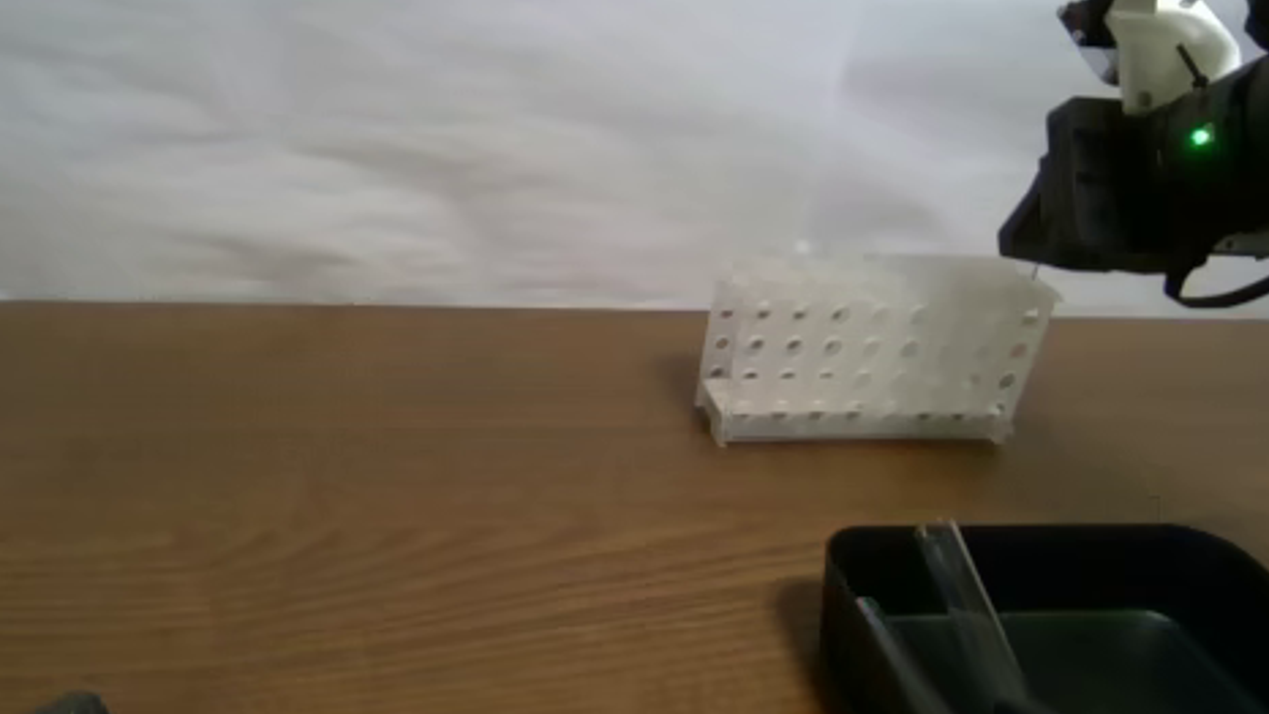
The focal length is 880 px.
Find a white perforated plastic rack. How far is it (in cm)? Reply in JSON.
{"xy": [864, 350], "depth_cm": 47.9}
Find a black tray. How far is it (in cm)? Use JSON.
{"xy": [1172, 649], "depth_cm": 36.9}
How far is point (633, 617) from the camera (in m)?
0.366
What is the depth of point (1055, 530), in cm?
36.5
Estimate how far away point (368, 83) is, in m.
0.554
